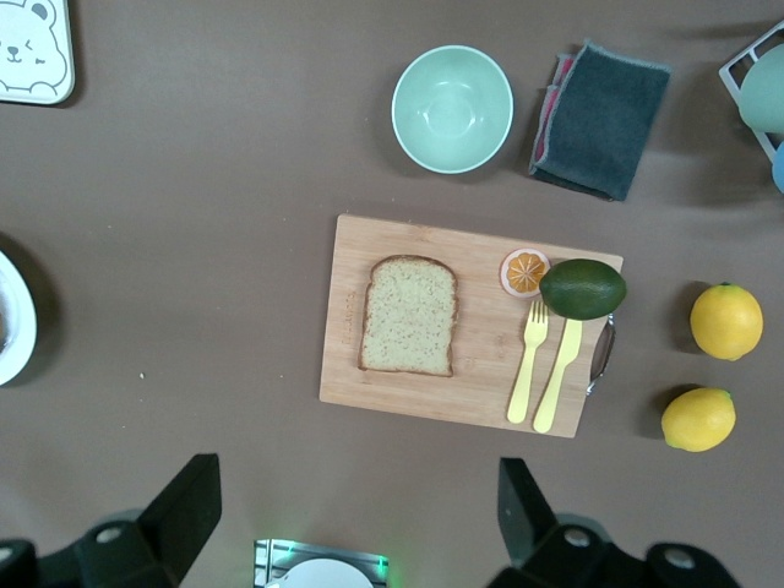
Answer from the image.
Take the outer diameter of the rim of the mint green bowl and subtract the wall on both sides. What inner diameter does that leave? 112 mm.
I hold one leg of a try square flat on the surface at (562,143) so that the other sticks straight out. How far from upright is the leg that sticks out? 33 degrees.
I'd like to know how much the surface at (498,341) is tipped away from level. 1 degree.
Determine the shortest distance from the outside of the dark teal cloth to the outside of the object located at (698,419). 244 mm.
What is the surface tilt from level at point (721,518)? 0 degrees.
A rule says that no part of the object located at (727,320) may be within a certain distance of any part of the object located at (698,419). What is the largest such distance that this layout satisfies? 41 mm.
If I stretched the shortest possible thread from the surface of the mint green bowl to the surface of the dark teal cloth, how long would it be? 34 mm.
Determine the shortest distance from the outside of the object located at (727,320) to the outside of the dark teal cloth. 142 mm.
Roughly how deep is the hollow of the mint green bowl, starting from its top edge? 37 mm.
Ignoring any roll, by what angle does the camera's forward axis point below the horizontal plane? 75 degrees.
